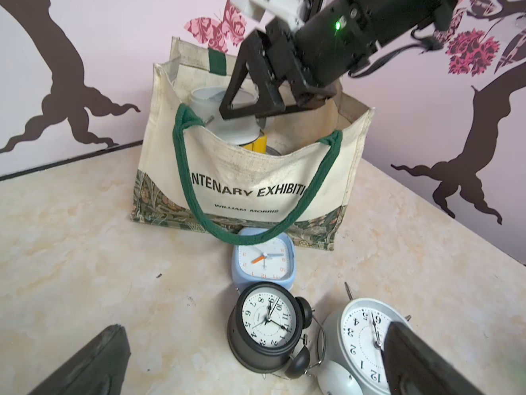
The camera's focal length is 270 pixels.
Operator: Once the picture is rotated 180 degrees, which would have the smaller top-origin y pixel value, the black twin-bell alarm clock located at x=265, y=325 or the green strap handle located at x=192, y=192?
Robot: the black twin-bell alarm clock
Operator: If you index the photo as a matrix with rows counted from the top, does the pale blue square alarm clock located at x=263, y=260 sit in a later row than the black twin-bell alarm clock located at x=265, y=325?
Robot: no
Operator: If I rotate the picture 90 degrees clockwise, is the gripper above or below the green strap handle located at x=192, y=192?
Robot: below
